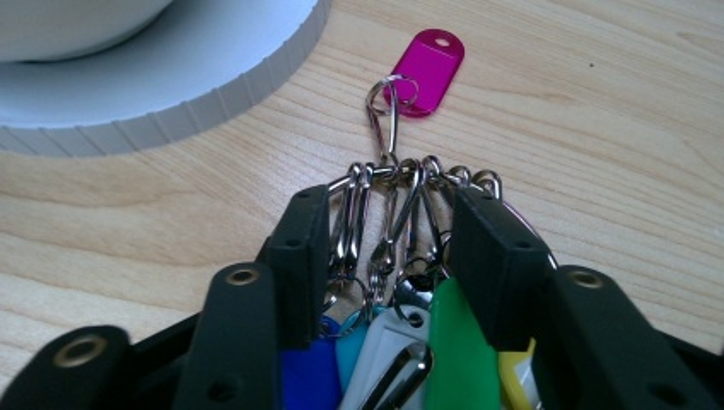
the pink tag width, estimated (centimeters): 2.1
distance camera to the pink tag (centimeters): 14.7
